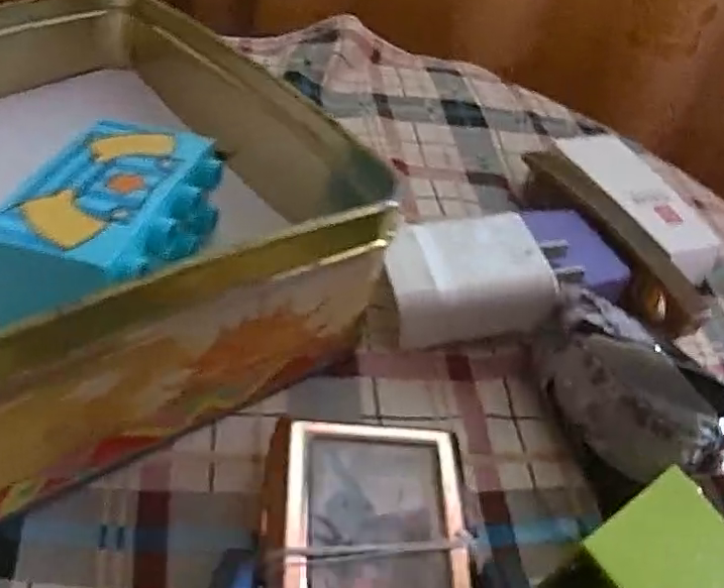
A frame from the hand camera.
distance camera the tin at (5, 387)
approx. 9.3 centimetres

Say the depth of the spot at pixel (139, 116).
approx. 23.2 centimetres

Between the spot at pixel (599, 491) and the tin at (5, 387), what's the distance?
approx. 14.5 centimetres

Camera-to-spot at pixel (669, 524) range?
approx. 11.3 centimetres

